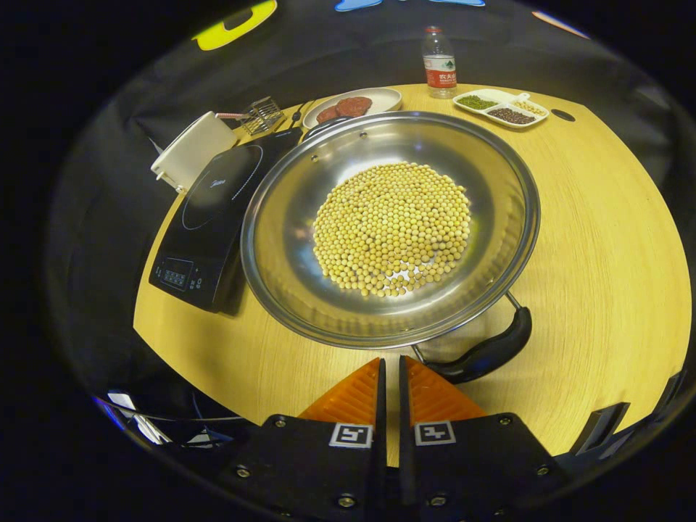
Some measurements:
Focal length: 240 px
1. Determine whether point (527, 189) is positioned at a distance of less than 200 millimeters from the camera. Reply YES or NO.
YES
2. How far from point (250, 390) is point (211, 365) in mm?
Approx. 81 millimeters
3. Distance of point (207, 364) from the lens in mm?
Approx. 244 millimeters
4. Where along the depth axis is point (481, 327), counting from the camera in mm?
Approx. 157 millimeters
